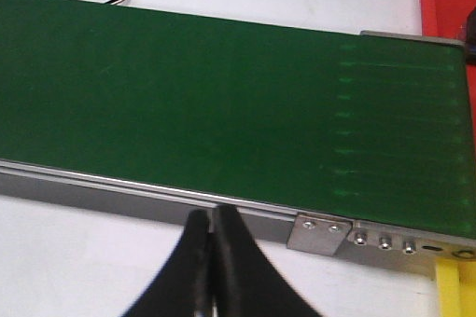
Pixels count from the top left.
(1) to reach the yellow tray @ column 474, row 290 do the jaws go right?
(A) Yes
(B) No
Solution: A
(2) Determine if the end effector, advanced 10 inches along its pointing direction, would still be short of the yellow tray.
(A) Yes
(B) No
Solution: B
(3) I'm the arm. In my wrist camera, how far is the yellow tray above or below where I'm pointing?
(A) up 5.9 inches
(B) down 5.9 inches
Solution: B
